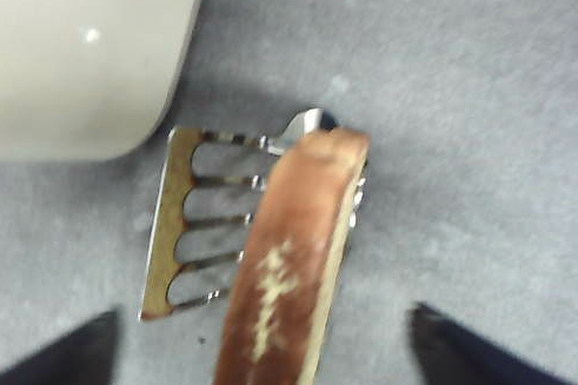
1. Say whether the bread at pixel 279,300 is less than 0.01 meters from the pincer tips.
no
